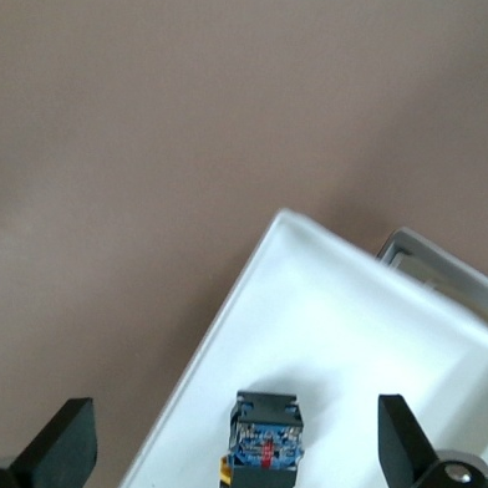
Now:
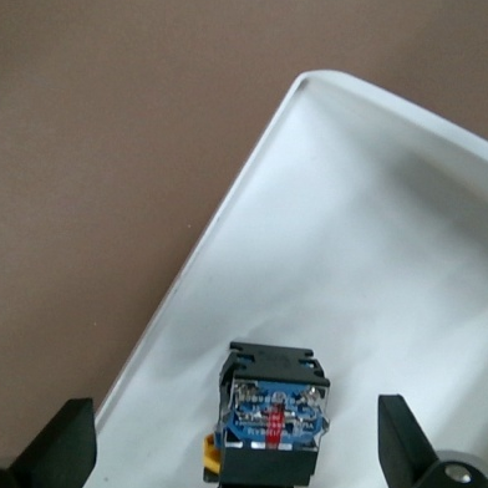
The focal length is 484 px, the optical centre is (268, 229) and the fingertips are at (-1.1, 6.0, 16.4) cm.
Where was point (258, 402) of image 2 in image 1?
[254, 438]
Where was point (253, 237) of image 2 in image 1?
[251, 321]
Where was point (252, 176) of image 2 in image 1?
[248, 280]
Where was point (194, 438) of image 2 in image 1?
[214, 458]
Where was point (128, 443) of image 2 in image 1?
[168, 461]
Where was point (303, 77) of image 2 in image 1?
[281, 215]
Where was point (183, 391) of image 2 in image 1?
[206, 425]
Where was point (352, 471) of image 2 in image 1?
[329, 480]
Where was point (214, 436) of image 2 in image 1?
[227, 457]
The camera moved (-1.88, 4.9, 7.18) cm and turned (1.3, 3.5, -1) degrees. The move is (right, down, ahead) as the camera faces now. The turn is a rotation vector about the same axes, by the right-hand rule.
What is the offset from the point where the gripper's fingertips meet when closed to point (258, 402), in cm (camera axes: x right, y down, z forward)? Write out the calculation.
In image 1: (254, 438)
Lens distortion: small
Without the rotation = (254, 438) rotated by (-1.3, -3.5, 1) degrees = (220, 451)
Disparity in y = 451 − 402 = 49 px
Pixels from centre = 451 − 229 = 222 px
Depth = (focal length × move down − pixels from centre × move ahead) ÷ disparity = (484 × 4.9 − 222 × 7.18) ÷ 49 = (2371.6 − 1593.96) ÷ 49 = 777.64 ÷ 49 = 15.9 cm
Right of the camera = (x − centre x) × depth ÷ focal length = (258 − 268) × 15.9 ÷ 484 = -0.3 cm
Down from the camera = (y − centre y) × depth ÷ focal length = (402 − 229) × 15.9 ÷ 484 = 5.7 cm
Offset = (right, down, depth) − fingertips = (-0.3, 5.7, 15.9) − (-1.1, 6.0, 16.4) = (0.8, -0.3, -0.5) cm
Would closing now pinch that exact spot? yes
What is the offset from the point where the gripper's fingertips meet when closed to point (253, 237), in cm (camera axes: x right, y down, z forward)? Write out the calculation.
In image 1: (251, 321)
Lens distortion: small
Without the rotation = (251, 321) rotated by (-1.3, -3.5, 1) degrees = (219, 332)
Disparity in y = 332 − 237 = 95 px
Pixels from centre = 332 − 229 = 103 px
Depth = (focal length × move down − pixels from centre × move ahead) ÷ disparity = (484 × 4.9 − 103 × 7.18) ÷ 95 = (2371.6 − 739.54) ÷ 95 = 1632.06 ÷ 95 = 17.2 cm
Right of the camera = (x − centre x) × depth ÷ focal length = (253 − 268) × 17.2 ÷ 484 = -0.5 cm
Down from the camera = (y − centre y) × depth ÷ focal length = (237 − 229) × 17.2 ÷ 484 = 0.3 cm
Offset = (right, down, depth) − fingertips = (-0.5, 0.3, 17.2) − (-1.1, 6.0, 16.4) = (0.6, -5.7, 0.8) cm
Would closing now pinch that exact spot? no
